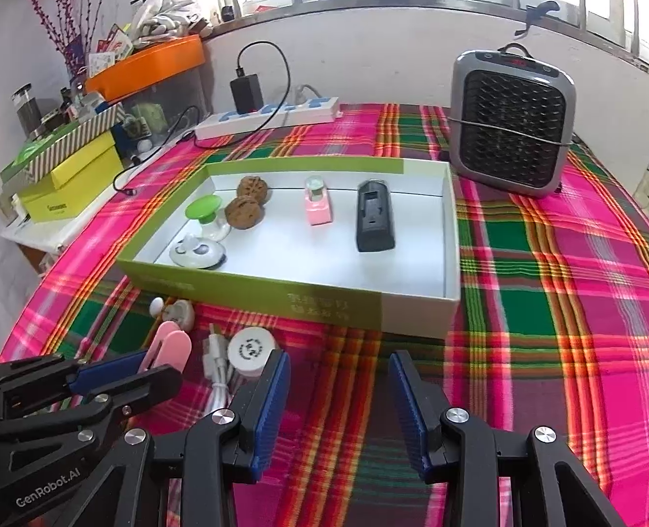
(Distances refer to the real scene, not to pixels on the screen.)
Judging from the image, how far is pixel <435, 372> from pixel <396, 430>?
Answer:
Around 1.5 in.
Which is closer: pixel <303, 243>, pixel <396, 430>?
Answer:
Pixel <396, 430>.
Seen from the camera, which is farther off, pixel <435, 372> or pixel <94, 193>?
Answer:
Pixel <94, 193>.
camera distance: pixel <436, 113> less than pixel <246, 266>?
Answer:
No.
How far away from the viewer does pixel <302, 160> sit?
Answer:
Around 10.3 in.
